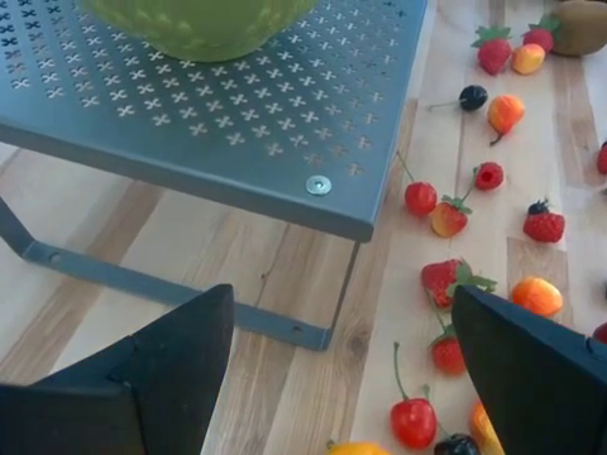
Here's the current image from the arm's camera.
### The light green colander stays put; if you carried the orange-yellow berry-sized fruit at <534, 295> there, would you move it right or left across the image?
left

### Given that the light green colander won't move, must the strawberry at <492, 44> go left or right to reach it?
left

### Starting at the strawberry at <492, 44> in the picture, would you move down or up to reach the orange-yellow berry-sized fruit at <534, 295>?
down

